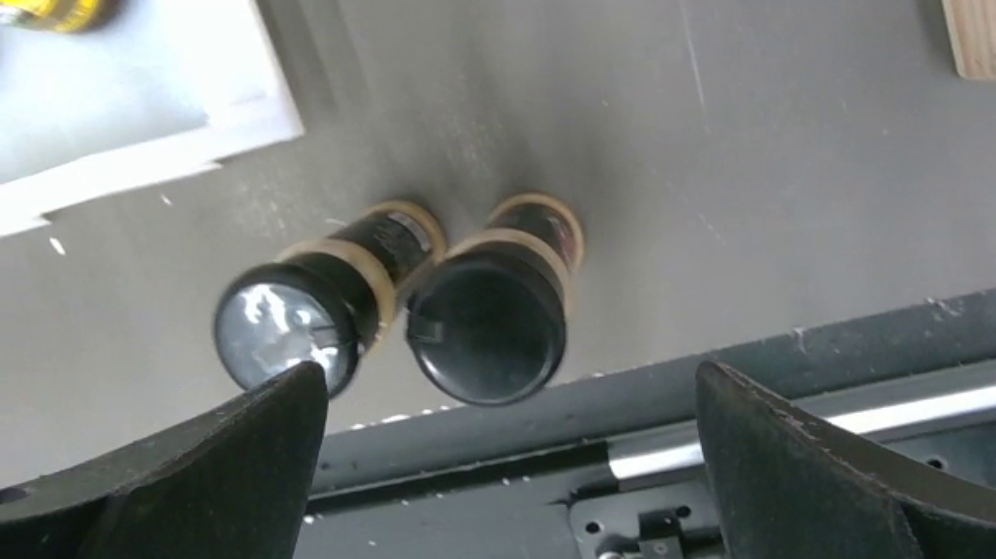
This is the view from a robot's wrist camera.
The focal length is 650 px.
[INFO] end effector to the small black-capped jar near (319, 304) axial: 2.0 cm
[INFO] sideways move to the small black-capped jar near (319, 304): 4.8 cm to the left
